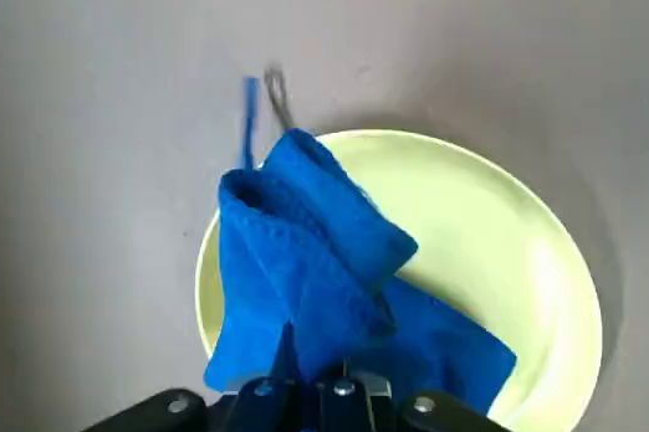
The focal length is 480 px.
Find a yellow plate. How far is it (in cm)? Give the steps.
Position in the image: (497, 257)
Edge pixels: (407, 133), (583, 411)
Apparent size = √((583 − 407)² + (411 − 133)²) = 329 px
Physical size ≈ 13.7 cm
Depth = focal length × physical size / apparent size = 480 × 13.7 / 329 = 20.0 cm
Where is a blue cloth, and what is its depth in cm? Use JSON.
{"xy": [312, 257], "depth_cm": 12.6}
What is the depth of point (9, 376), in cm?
31.6
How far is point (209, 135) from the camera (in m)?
0.233
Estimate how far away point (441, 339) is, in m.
0.177
